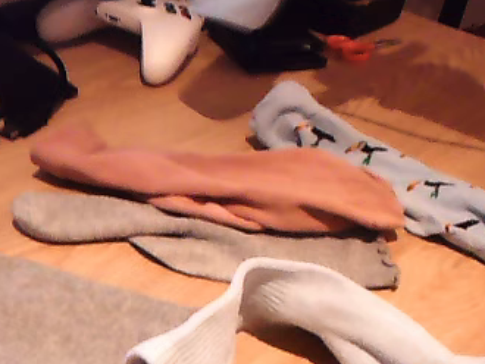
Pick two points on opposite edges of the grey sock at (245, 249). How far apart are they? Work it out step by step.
Physical size ≈ 23.8 cm
Edge pixels: (14, 217), (397, 271)
Apparent size = √((397 − 14)² + (271 − 217)²) = 387 px
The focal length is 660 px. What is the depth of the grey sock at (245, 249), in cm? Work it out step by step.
Depth = focal length × physical size / apparent size = 660 × 23.8 / 387 = 40.6 cm
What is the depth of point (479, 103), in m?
0.625
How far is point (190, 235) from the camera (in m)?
0.419
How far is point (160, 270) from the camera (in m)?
0.403
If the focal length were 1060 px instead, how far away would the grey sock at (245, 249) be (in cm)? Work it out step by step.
Depth = focal length × physical size / apparent size = 1060 × 23.8 / 387 = 65.2 cm
